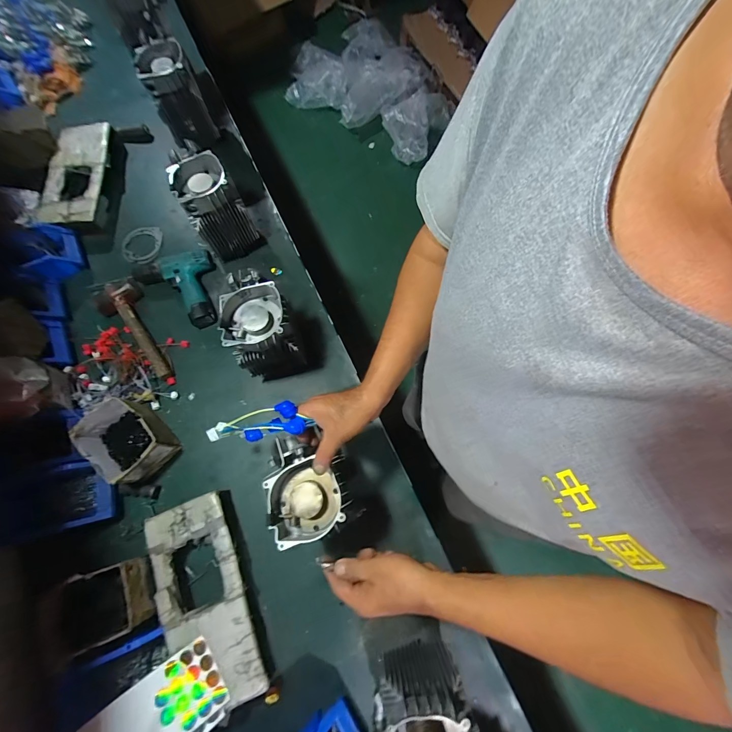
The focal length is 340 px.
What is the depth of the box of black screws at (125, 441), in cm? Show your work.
Edges: (94, 406), (155, 475)
Real size ≈ 18.7 cm
Apparent size = √((155 - 94)² + (475 - 406)²) = 92 px
Depth = focal length · real size / apparent size = 340 · 18.7 / 92 = 69.1 cm
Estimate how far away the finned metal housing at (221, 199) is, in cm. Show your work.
Edges: (183, 158), (243, 257)
Real size ≈ 27.3 cm
Apparent size = √((243 - 183)² + (257 - 158)²) = 116 px
Depth = focal length · real size / apparent size = 340 · 27.3 / 116 = 80.0 cm
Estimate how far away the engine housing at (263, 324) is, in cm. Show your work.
Edges: (238, 270), (276, 379)
Real size ≈ 23.7 cm
Apparent size = √((276 - 238)² + (379 - 270)²) = 115 px
Depth = focal length · real size / apparent size = 340 · 23.7 / 115 = 70.1 cm
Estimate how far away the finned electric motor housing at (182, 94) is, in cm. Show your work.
Edges: (150, 41), (204, 149)
Real size ≈ 32.1 cm
Apparent size = √((204 - 150)² + (149 - 41)²) = 121 px
Depth = focal length · real size / apparent size = 340 · 32.1 / 121 = 90.2 cm
